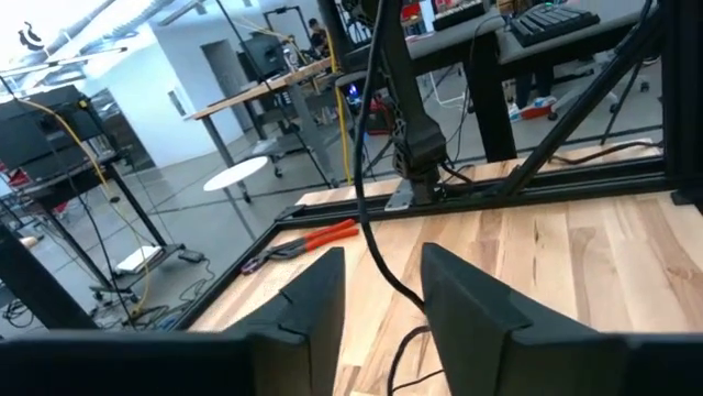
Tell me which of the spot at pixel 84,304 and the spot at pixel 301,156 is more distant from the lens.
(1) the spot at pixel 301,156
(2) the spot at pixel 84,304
(1)
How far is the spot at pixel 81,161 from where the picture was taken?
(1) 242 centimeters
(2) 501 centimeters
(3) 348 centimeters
(1)
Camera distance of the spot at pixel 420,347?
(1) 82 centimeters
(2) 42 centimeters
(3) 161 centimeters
(2)
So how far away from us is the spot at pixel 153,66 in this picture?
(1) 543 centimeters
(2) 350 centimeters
(1)
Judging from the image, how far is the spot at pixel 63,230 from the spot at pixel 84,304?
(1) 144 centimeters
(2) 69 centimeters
(2)
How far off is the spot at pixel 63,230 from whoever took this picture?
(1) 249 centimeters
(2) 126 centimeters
(1)
